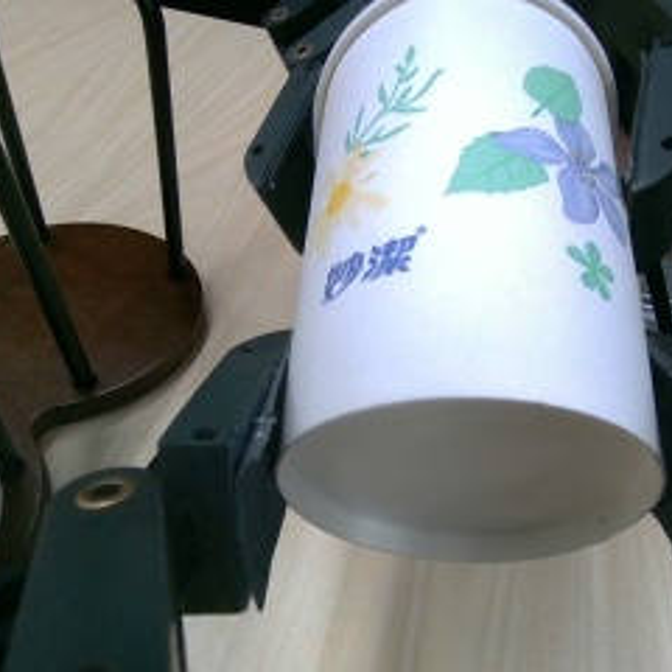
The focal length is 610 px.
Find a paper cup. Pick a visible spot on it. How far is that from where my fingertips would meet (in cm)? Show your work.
Where the fingertips would meet: at (455, 376), depth ≈ 11.4 cm
Paper cup: at (471, 435), depth ≈ 6.6 cm
Ahead = object depth - fingertip depth = 6.6 - 11.4 = -4.8 cm
Right of the fingertips ≈ -0.2 cm
Down from the fingertips ≈ 0.3 cm
Straight-line distance = √(ahead² + right² + down²) = √((-4.8)² + (-0.2)² + 0.3²) = 4.8 cm
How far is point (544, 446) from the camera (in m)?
0.067
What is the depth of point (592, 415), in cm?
6.2
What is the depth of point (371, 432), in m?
0.066
